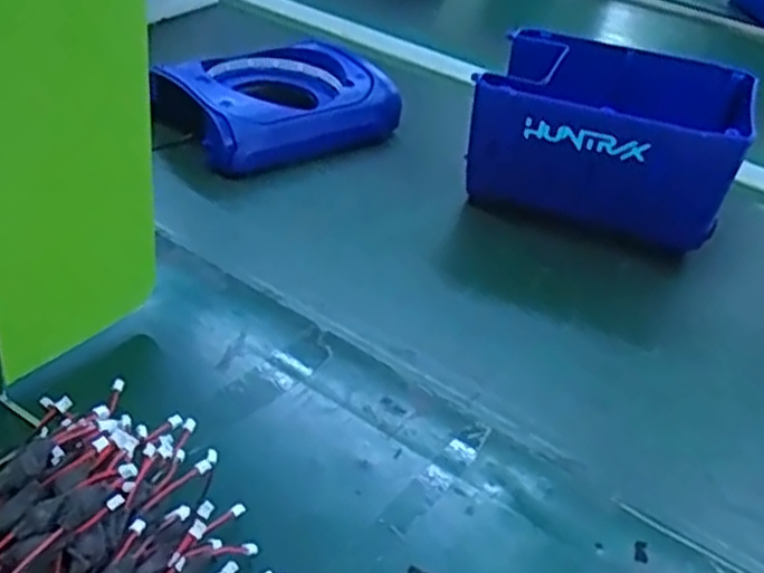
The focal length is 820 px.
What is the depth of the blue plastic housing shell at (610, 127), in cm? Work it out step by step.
Edges: (474, 76), (751, 146)
Actual size ≈ 25.2 cm
Size in pixels = √((751 - 474)² + (146 - 76)²) = 286 px
Depth = focal length · actual size / size in pixels = 820 · 25.2 / 286 = 72.3 cm
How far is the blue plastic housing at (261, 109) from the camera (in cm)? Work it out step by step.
Edges: (155, 120), (392, 82)
Actual size ≈ 24.4 cm
Size in pixels = √((392 - 155)² + (120 - 82)²) = 240 px
Depth = focal length · actual size / size in pixels = 820 · 24.4 / 240 = 83.4 cm
